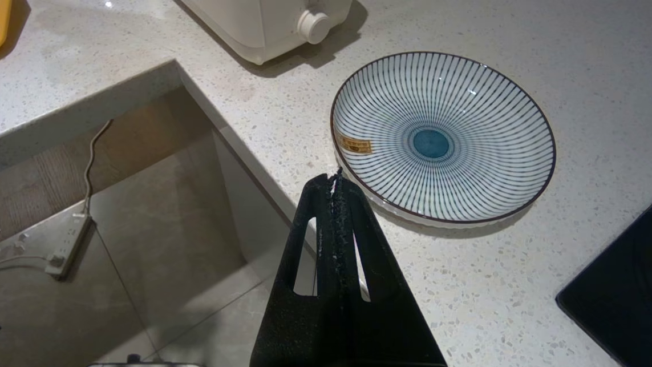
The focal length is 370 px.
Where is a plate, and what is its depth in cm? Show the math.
Location: (441, 137)
Endpoints: (333, 139), (554, 139)
Span in pixels = 554 - 333 = 221 px
Actual span ~ 18.3 cm
Distance from the camera = focal length * actual span / span in pixels = 370 * 18.3 / 221 = 30.6 cm
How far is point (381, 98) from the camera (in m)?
0.348
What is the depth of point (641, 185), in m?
0.321
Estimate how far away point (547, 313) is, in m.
0.266
